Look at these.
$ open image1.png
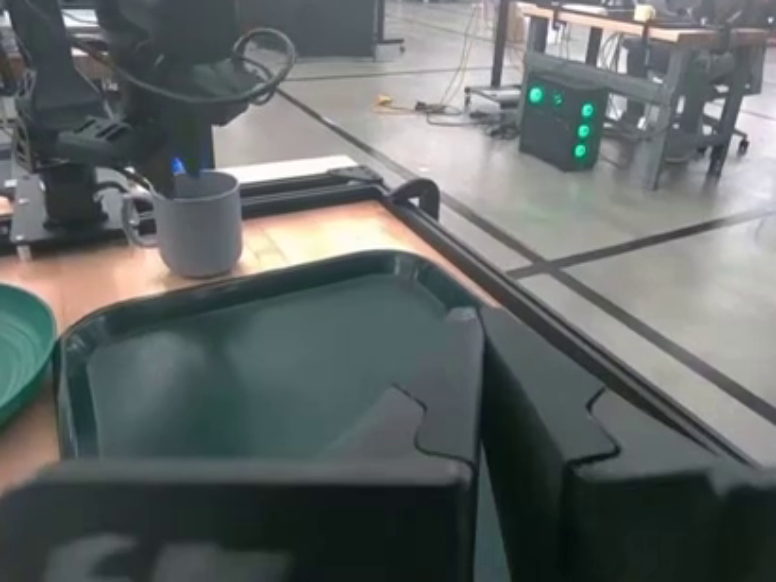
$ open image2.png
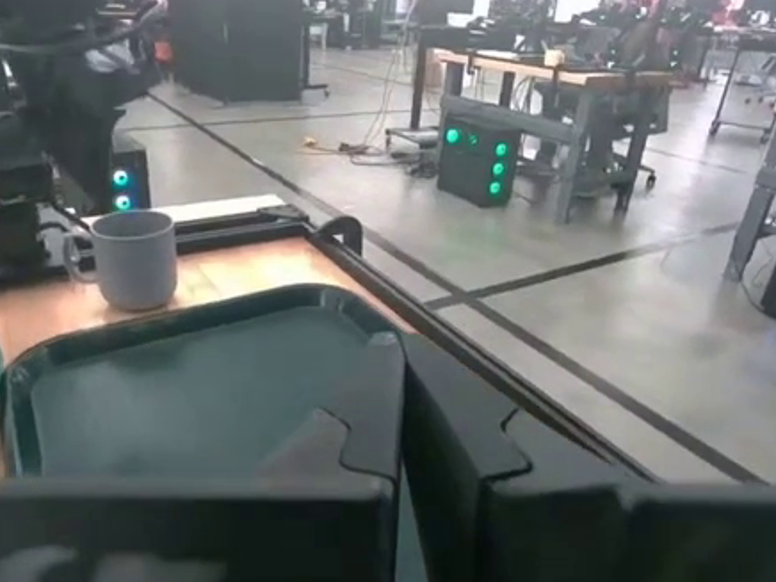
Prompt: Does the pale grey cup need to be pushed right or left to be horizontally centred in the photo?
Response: right

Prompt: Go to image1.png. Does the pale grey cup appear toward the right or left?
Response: left

